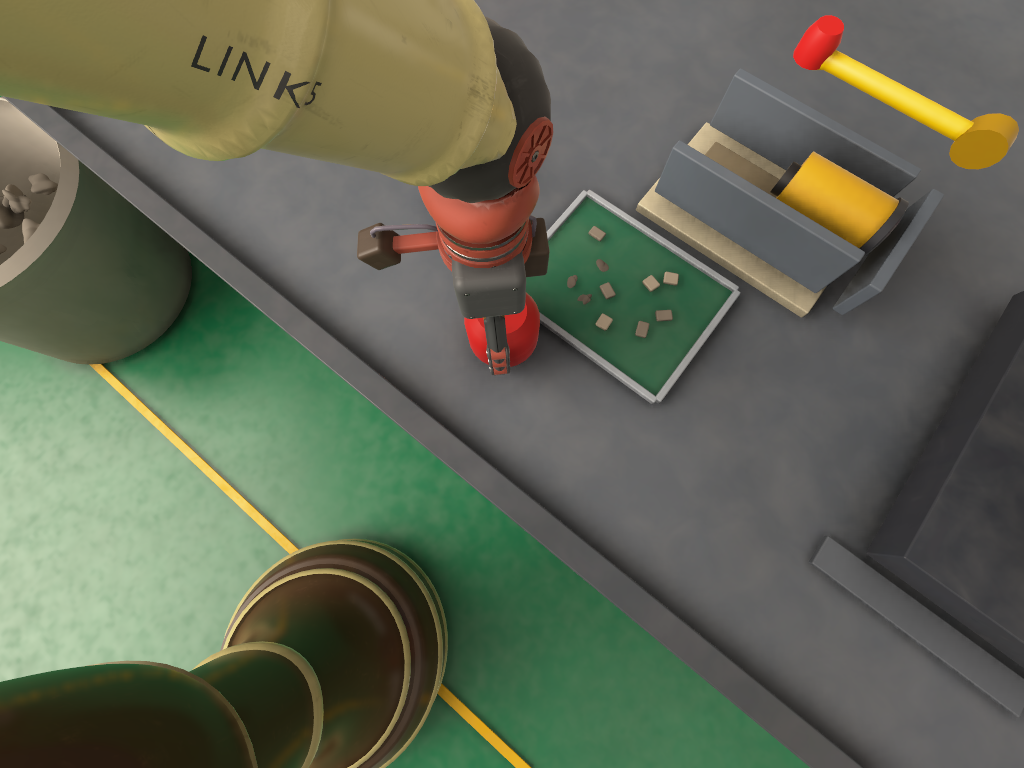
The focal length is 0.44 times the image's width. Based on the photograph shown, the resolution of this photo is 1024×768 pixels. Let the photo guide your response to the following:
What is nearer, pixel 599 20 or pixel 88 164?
pixel 88 164

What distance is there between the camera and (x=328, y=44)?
113 mm

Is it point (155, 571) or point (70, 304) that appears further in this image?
point (155, 571)

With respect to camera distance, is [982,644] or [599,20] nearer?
[982,644]

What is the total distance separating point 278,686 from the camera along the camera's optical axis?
2.373 feet

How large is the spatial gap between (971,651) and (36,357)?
2.24 metres

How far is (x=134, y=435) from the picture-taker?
1424mm

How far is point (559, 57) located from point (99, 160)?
62.3 centimetres

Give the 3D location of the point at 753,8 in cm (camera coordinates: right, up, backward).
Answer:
(35.3, 54.9, -68.9)

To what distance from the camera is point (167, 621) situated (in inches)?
50.67

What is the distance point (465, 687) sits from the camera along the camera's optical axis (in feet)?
4.06

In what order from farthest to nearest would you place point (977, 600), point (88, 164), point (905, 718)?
point (88, 164)
point (905, 718)
point (977, 600)

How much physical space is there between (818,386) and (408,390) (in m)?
0.47

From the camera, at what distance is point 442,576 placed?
131.0 cm

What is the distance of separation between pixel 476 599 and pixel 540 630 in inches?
7.51

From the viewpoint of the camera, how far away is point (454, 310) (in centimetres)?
56.7

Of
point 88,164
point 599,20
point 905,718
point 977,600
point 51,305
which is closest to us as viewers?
point 977,600

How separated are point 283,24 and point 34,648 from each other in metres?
1.88

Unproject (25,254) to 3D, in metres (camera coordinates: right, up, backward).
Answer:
(-1.091, 0.290, -1.055)

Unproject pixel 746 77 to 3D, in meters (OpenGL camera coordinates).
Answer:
(0.262, 0.342, -0.525)

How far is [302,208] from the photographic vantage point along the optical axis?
607 mm

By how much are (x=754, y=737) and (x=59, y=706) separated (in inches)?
56.31

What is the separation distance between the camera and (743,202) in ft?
1.63
